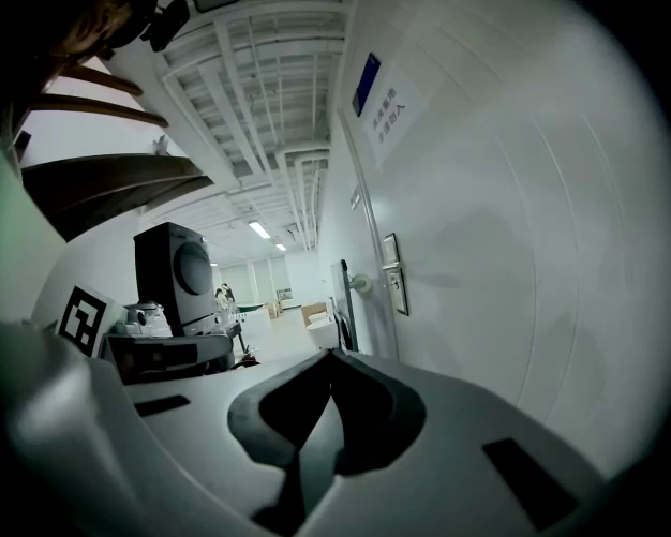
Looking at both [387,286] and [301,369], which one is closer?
[301,369]

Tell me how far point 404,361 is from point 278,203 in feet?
9.319

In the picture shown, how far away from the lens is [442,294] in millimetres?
400

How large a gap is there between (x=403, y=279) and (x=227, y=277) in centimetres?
651.1

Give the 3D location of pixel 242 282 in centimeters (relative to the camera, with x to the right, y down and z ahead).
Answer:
(-342.1, 50.8, 547.3)

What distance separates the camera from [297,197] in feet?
7.263

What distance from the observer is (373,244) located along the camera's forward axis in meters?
0.804

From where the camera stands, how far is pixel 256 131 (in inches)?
37.82

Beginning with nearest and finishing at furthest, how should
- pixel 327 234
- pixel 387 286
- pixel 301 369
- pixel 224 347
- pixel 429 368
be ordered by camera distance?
pixel 301 369, pixel 224 347, pixel 429 368, pixel 387 286, pixel 327 234

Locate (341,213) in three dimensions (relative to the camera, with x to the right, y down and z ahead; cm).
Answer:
(5.4, -49.6, 142.5)

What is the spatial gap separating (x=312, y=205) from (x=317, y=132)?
1.281m

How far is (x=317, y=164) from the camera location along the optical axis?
155.0 cm

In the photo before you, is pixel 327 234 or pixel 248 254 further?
pixel 248 254

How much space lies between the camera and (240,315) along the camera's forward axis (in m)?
3.891

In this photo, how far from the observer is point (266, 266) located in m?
5.572

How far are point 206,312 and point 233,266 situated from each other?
5050mm

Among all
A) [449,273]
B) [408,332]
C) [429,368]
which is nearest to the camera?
[449,273]

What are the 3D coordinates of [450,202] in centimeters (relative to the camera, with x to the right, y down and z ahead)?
(26.5, -15.4, 31.4)

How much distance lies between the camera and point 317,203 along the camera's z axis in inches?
109.24

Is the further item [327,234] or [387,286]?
[327,234]

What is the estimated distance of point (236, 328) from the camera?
201.5cm

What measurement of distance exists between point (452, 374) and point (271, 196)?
9.268 ft

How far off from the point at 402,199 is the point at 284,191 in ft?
7.518
